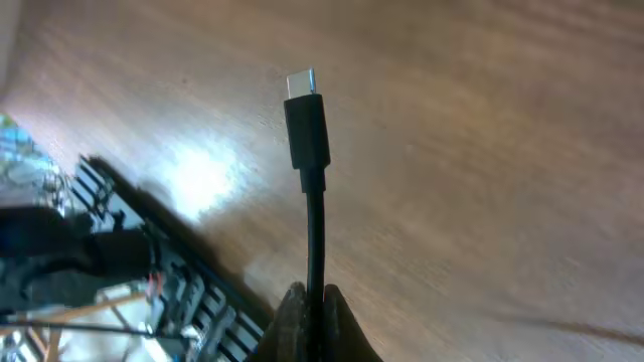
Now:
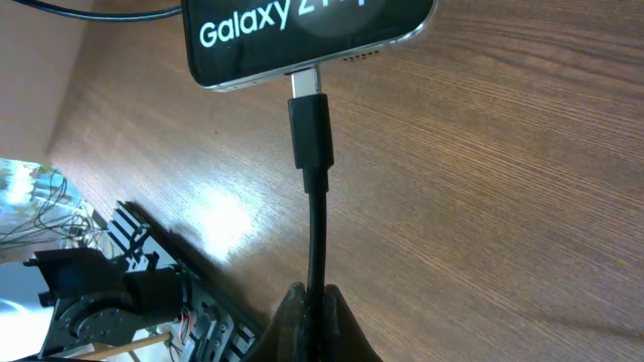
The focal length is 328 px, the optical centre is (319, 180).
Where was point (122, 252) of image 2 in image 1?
[85, 210]
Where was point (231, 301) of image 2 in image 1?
[202, 261]
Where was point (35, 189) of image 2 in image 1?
[2, 144]
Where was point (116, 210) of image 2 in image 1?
[78, 165]
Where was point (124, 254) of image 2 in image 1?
[87, 212]
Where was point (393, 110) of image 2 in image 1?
[379, 59]
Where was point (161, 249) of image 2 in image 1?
[127, 208]
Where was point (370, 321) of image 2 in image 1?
[344, 283]
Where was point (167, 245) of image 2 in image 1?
[134, 204]
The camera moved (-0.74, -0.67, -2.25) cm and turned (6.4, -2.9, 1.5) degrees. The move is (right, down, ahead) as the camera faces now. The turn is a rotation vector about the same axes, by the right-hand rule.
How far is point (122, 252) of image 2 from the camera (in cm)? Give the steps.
Match in image 1: (85, 210)
Lens distortion: small
With the camera's turn undone = (85, 210) rotated by (-6.4, 2.9, -1.5) degrees = (107, 252)
Shift in x = 107 − 122 = -15 px
Pixels from centre = 107 − 319 = -212 px
Depth = (focal length × move right − pixels from centre × move ahead) ÷ shift = (328 × (-0.74) − (-212) × (-2.25)) ÷ (-15) = (-242.72 − 477) ÷ (-15) = -719.72 ÷ (-15) = 48.0 cm
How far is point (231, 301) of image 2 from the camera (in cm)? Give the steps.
Match in image 1: (202, 261)
Lens distortion: small
With the camera's turn undone = (202, 261) rotated by (-6.4, 2.9, -1.5) degrees = (219, 302)
Shift in x = 219 − 231 = -12 px
Pixels from centre = 219 − 319 = -100 px
Depth = (focal length × move right − pixels from centre × move ahead) ÷ shift = (328 × (-0.74) − (-100) × (-2.25)) ÷ (-12) = (-242.72 − 225) ÷ (-12) = -467.72 ÷ (-12) = 39.0 cm
